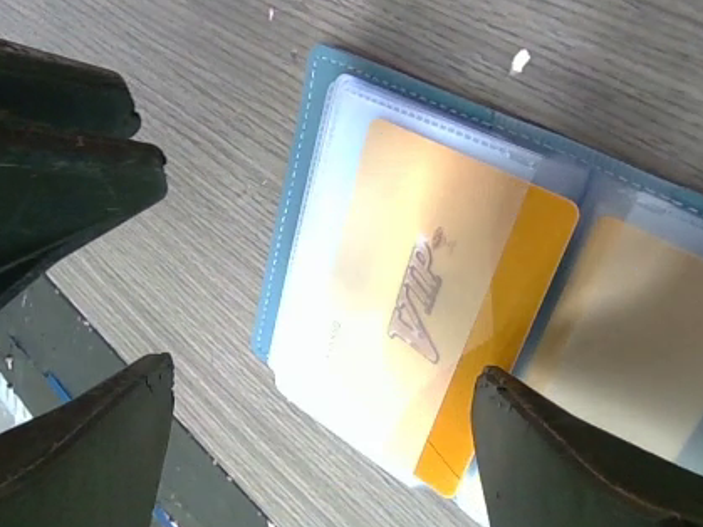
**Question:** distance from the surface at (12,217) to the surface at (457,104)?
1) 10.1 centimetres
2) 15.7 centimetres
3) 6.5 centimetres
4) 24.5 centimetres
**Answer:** 1

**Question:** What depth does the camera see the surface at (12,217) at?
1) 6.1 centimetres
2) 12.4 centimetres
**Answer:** 2

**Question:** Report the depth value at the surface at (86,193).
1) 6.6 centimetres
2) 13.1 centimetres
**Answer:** 2

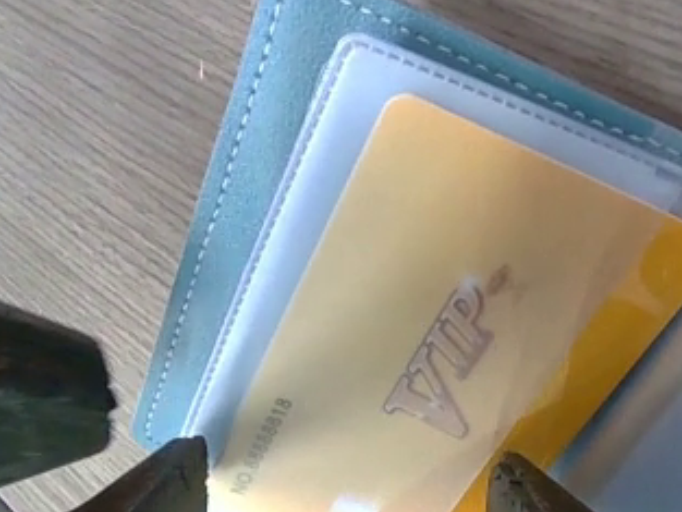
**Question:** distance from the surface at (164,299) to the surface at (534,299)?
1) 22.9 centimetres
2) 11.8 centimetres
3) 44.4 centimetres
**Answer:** 2

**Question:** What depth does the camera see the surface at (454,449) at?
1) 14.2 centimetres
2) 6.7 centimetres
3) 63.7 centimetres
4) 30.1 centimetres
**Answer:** 1

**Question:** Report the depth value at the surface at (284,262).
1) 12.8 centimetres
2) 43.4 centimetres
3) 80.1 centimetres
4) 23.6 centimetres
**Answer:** 1

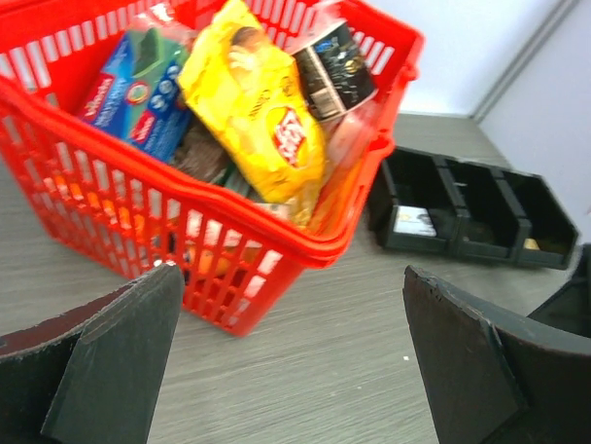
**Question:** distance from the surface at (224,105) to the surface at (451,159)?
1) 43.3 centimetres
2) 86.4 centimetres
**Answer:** 1

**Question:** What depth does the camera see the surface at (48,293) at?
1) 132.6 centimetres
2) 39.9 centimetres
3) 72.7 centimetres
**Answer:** 2

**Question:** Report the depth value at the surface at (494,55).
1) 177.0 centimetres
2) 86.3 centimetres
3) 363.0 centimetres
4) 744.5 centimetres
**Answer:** 2

